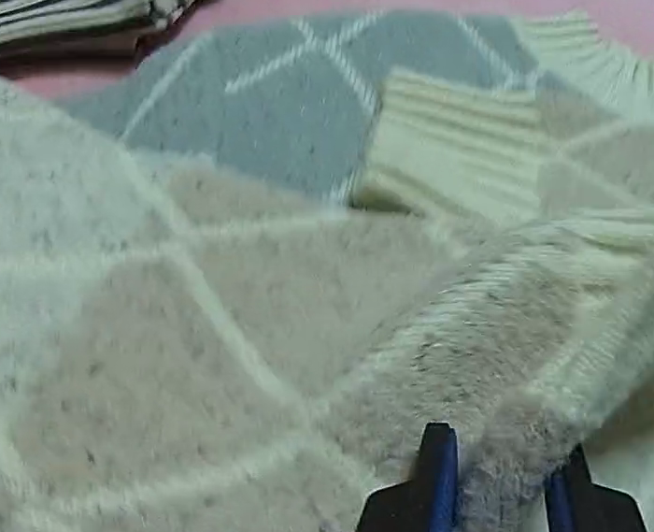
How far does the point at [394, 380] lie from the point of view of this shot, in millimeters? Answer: 124 mm
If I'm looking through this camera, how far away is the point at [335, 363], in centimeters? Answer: 14.3 cm
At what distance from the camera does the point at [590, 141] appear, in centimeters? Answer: 20.6 cm
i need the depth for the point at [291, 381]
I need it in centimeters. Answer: 14.0 cm
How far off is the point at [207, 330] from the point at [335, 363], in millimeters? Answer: 35 mm
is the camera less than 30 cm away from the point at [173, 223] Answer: yep
